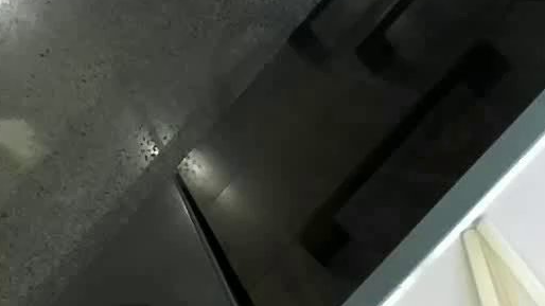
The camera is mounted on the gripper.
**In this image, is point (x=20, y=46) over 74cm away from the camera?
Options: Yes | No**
Yes

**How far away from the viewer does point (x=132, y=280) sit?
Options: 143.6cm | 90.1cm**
143.6cm

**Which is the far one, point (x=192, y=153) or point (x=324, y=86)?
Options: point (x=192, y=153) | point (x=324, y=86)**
point (x=192, y=153)

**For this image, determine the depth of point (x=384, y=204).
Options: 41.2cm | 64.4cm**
64.4cm

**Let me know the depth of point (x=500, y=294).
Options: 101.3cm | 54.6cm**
54.6cm

